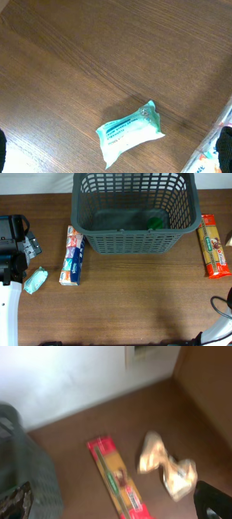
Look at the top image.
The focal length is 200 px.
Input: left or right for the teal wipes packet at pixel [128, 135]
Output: Right, judging by the image.
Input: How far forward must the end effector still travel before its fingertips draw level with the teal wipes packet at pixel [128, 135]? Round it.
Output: 0.19 m.
